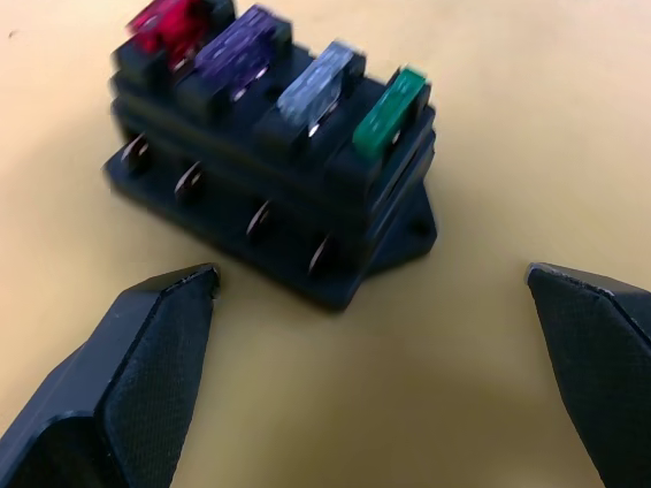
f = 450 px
Report the depth value at the spot at pixel <183, 244>.
Answer:
Around 10.7 cm
What distance is there between the spot at pixel <152, 99> and the box at <275, 188>?
Answer:
Around 3.2 cm
Please give distance of the spot at pixel <236, 485> from the spot at pixel <332, 178>.
Answer:
Around 5.8 cm
